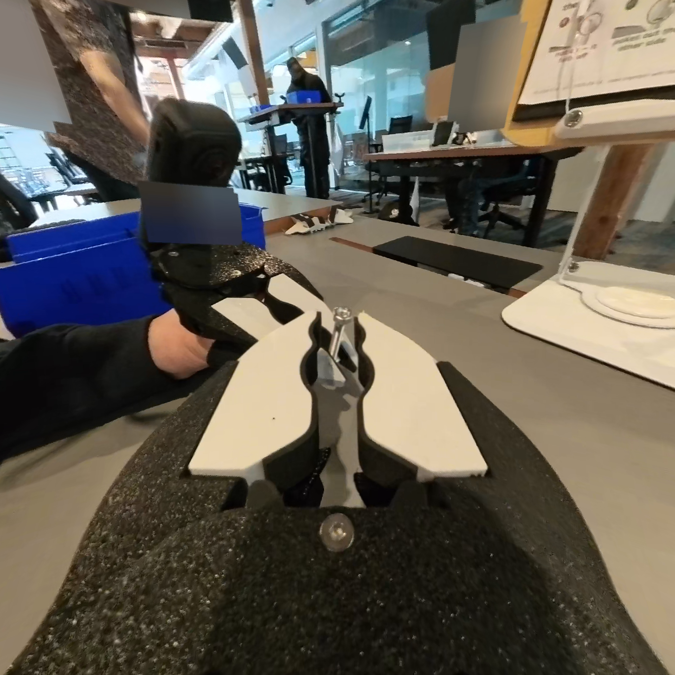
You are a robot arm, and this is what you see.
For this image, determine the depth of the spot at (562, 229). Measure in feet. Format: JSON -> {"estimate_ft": 9}
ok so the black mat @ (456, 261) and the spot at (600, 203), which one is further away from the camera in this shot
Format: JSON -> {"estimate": "spot at (600, 203)"}
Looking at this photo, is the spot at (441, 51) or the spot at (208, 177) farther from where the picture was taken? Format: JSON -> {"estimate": "spot at (441, 51)"}
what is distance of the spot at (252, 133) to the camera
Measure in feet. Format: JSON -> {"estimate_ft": 15}
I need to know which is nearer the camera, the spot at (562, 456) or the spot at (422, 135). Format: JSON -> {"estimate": "spot at (562, 456)"}
